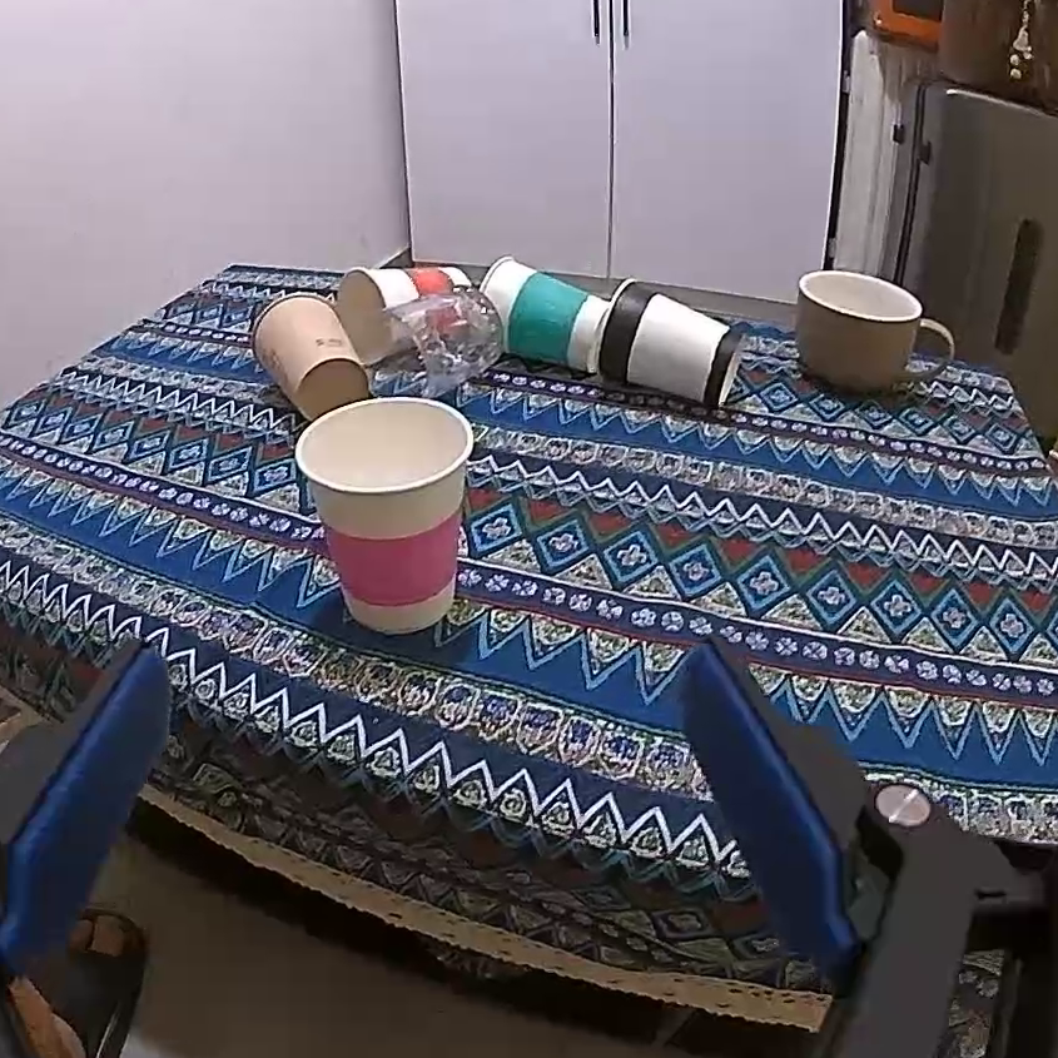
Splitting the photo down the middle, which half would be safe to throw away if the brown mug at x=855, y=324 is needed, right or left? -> left
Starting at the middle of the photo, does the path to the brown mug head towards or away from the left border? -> away from
